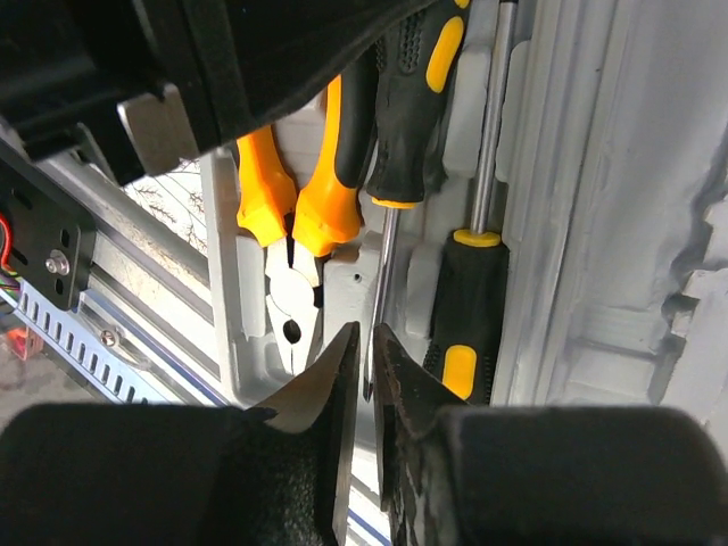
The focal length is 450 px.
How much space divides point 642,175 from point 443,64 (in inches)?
2.57

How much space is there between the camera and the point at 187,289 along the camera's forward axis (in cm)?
22.8

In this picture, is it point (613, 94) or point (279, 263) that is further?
point (279, 263)

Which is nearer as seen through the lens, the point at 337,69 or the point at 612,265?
the point at 337,69

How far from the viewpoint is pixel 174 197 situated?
21.0 centimetres

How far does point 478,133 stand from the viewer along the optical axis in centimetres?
12.9

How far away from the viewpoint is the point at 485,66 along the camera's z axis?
0.121m

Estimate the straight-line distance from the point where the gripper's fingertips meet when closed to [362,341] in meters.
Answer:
0.018

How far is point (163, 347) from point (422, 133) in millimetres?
196

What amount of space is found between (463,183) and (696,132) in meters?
0.062

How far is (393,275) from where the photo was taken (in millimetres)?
154

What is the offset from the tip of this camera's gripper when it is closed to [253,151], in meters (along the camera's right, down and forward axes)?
(-0.039, -0.062, 0.004)

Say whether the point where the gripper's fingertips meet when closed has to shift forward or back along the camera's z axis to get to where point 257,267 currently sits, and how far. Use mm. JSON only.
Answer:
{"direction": "forward", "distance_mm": 28}

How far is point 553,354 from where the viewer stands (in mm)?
136

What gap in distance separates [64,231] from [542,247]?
243 millimetres

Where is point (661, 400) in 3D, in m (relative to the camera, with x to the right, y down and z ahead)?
(0.092, 0.038, 0.138)

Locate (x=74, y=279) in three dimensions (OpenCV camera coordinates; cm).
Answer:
(-16.7, 0.1, 25.0)

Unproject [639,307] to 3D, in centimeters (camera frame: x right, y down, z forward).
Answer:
(8.5, 0.9, 13.8)

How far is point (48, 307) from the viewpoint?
0.283 meters

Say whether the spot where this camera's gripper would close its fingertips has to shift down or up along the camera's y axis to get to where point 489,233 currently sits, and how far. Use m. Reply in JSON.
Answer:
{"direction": "up", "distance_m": 0.032}

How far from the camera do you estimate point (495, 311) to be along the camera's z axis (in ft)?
0.451

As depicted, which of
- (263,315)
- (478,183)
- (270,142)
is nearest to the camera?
(478,183)

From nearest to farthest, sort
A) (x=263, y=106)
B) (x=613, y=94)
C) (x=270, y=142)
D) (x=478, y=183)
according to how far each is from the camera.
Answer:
(x=263, y=106)
(x=613, y=94)
(x=478, y=183)
(x=270, y=142)

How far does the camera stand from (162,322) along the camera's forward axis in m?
0.246

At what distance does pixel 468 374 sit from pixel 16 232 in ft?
0.889

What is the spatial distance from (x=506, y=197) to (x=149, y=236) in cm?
18.0
